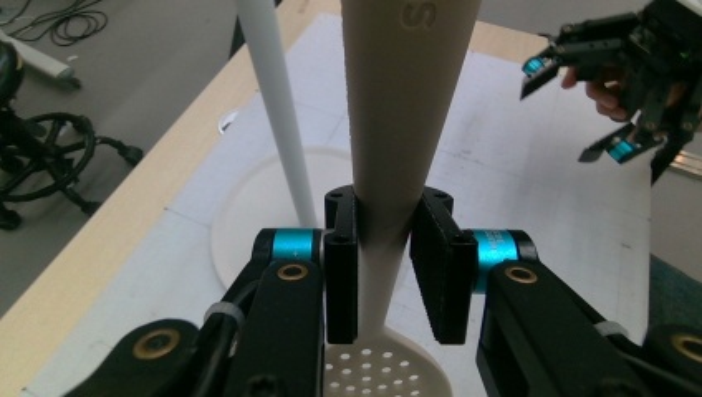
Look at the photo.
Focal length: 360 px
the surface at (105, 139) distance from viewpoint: 116.5 cm.
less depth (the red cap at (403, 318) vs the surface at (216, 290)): No red cap in view.
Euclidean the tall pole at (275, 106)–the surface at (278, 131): 2.4 cm.
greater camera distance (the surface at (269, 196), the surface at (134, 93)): The surface at (134, 93).
